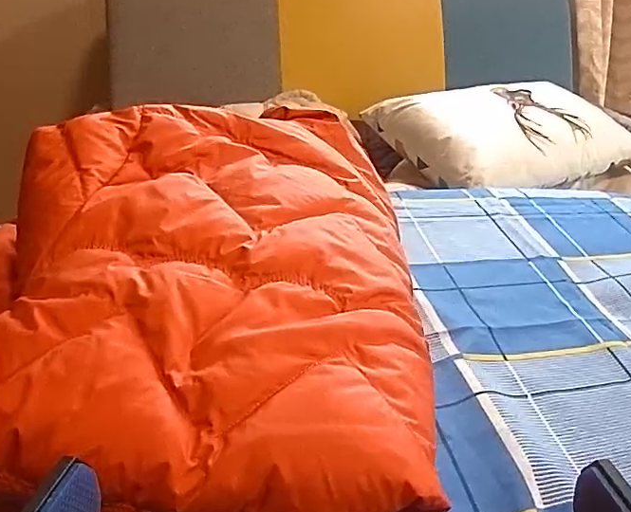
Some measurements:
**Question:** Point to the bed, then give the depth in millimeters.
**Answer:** (604, 352), 440 mm

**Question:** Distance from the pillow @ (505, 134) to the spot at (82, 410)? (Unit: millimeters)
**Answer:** They're about 940 mm apart.

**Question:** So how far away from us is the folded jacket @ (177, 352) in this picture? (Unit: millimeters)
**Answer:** It's 239 mm away.

